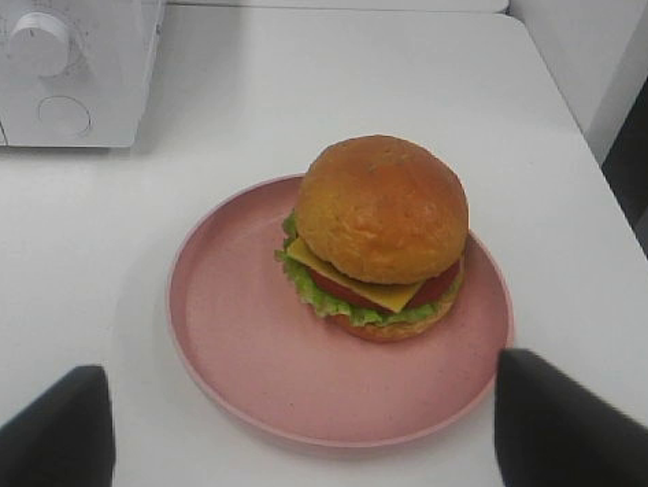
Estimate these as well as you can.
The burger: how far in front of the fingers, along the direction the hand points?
approximately 22.4 cm
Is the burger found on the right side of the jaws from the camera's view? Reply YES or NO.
YES
